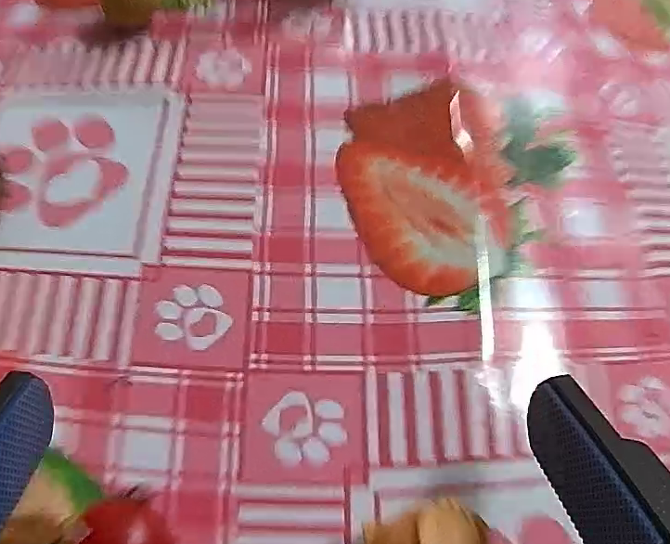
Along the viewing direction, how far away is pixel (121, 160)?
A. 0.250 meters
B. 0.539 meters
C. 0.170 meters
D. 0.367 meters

C.

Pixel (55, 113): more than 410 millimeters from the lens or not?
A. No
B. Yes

A.

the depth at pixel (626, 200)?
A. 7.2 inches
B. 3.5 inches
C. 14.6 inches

A.

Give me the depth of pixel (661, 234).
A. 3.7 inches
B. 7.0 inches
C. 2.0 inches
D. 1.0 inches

B.

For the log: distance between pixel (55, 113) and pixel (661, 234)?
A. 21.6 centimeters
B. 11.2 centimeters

A.

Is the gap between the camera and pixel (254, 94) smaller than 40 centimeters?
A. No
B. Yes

B.

